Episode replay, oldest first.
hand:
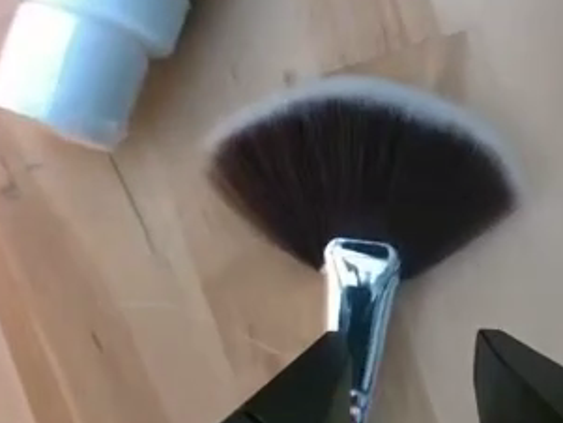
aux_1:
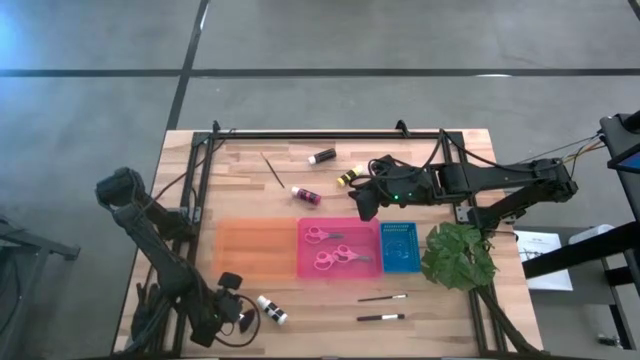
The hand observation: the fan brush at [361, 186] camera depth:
14 cm
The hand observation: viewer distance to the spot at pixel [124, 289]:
14 cm
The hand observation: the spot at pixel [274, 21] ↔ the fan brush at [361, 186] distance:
5 cm
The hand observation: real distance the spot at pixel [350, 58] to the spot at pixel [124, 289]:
8 cm
